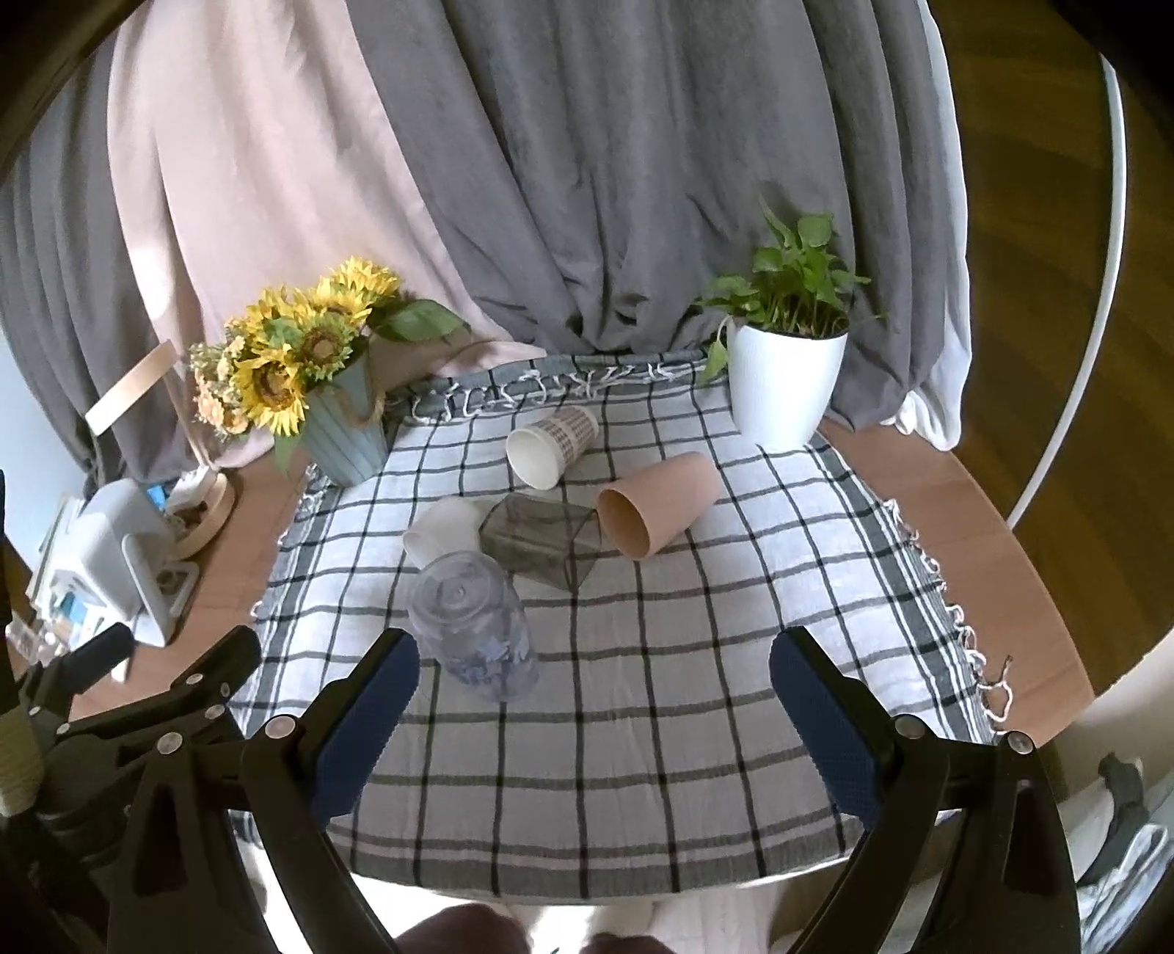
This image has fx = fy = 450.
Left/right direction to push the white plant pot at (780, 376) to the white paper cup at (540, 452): left.
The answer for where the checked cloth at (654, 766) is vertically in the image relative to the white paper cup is down.
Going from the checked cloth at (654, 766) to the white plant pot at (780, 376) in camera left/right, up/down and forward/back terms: 6 inches to the right, 12 inches up and 6 inches forward.
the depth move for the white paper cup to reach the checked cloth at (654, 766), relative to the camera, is closer
